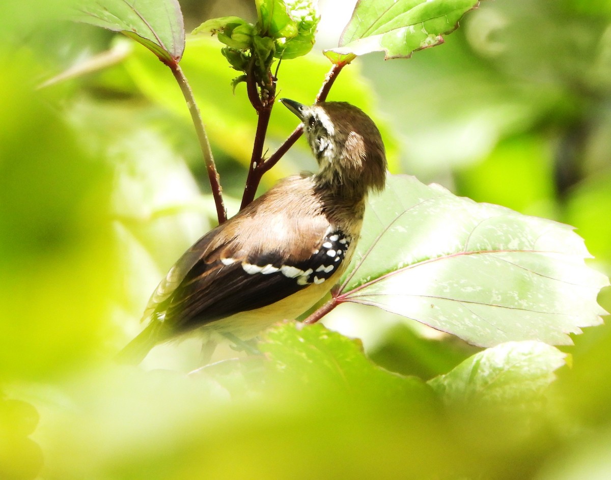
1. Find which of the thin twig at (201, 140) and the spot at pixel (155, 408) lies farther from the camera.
That would be the thin twig at (201, 140).
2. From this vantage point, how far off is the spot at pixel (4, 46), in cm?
Approximately 13.4 cm.
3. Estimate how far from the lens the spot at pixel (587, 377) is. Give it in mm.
The spot at pixel (587, 377) sits about 141 mm away.
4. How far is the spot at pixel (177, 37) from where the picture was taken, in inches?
Roughly 9.2 in.
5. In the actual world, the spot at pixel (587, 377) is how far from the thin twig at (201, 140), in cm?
Estimated: 13.4 cm.
